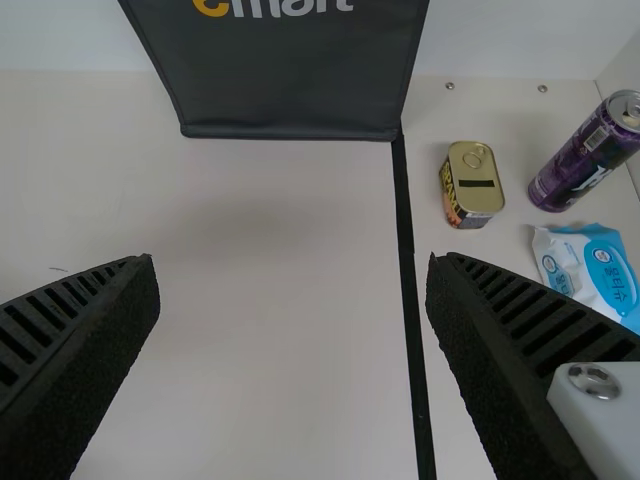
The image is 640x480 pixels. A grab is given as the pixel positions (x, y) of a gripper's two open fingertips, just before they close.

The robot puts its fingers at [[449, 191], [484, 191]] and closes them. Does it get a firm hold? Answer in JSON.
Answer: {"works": false, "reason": "too_narrow"}

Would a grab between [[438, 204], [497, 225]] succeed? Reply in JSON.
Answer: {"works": true}

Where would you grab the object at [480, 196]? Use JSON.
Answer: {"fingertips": [[438, 207], [503, 213]]}

